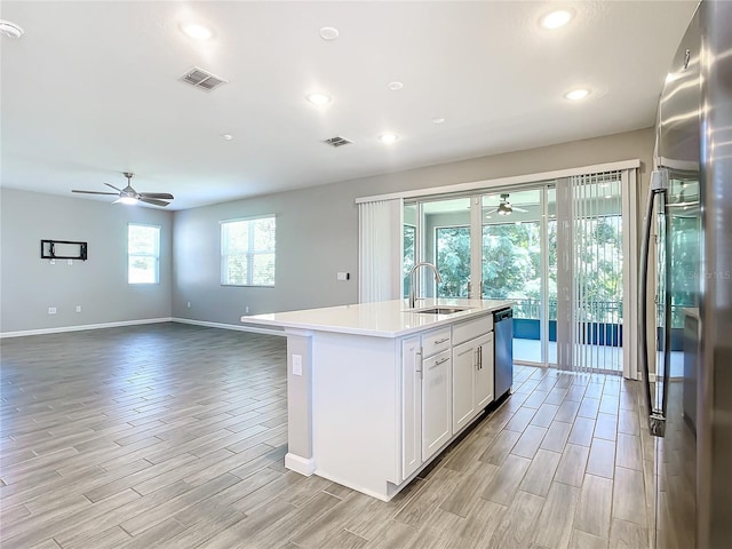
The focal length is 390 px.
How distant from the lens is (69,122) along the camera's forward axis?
12.9 feet

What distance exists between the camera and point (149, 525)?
180 centimetres

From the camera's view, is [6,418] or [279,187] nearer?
[6,418]

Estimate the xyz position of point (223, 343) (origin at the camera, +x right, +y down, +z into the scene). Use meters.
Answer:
(-2.38, 1.16, 6.55)

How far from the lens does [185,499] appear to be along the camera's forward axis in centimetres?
202

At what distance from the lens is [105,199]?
26.5 ft

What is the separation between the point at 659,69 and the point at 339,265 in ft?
15.6

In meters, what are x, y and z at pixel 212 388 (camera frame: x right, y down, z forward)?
(-1.57, 1.16, 3.99)

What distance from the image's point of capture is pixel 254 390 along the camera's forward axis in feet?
12.7

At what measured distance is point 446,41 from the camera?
2.58 metres

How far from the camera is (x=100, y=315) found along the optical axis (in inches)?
329

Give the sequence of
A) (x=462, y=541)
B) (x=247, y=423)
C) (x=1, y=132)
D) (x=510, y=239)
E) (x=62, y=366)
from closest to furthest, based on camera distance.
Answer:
(x=462, y=541)
(x=247, y=423)
(x=1, y=132)
(x=62, y=366)
(x=510, y=239)

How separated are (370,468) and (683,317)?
1.65m

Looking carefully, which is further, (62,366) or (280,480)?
(62,366)

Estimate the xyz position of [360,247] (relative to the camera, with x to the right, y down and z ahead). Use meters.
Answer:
(-0.08, -0.43, 6.28)

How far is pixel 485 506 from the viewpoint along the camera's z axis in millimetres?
1956

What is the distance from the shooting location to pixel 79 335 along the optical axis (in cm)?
733

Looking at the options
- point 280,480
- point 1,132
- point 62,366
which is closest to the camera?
point 280,480

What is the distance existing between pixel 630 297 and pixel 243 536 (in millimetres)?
4328

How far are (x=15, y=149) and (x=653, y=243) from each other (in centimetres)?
712

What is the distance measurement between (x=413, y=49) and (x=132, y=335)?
7208 millimetres

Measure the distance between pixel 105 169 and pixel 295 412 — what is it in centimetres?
537

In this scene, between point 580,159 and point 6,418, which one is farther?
point 580,159
